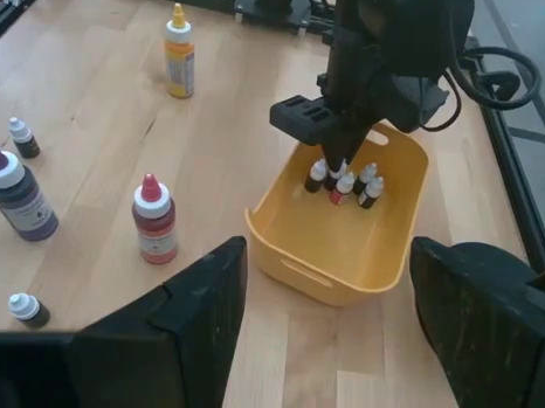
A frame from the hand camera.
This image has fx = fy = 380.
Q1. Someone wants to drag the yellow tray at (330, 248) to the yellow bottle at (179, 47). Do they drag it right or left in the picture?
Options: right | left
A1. left

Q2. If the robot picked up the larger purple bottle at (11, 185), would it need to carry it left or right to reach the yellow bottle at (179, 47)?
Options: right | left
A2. right

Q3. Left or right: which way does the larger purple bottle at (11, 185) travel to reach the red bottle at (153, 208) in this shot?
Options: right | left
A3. right

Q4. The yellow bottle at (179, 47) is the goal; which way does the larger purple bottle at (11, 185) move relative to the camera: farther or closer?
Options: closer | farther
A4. farther

